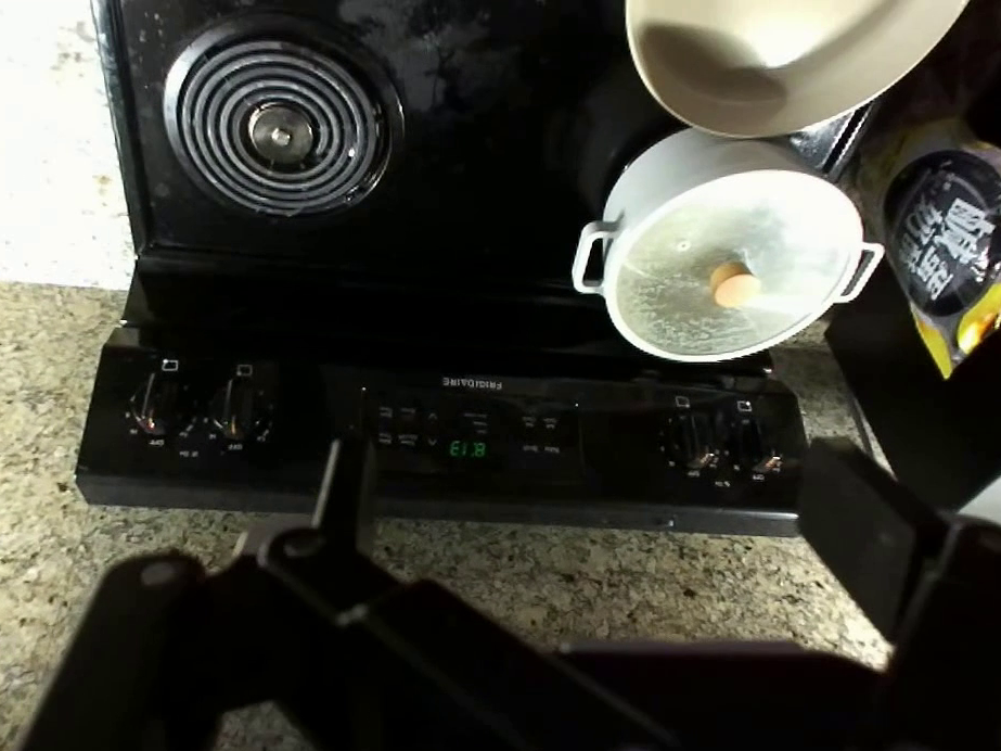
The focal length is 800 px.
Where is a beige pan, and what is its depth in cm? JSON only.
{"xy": [786, 65], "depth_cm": 76.8}
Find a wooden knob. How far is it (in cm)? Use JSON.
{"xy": [735, 284], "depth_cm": 78.2}
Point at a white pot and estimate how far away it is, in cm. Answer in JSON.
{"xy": [667, 179], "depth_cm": 76.7}
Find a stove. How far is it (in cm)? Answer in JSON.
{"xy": [483, 195], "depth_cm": 86.3}
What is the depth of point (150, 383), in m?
0.775
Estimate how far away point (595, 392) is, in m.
0.872
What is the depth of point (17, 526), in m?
0.774
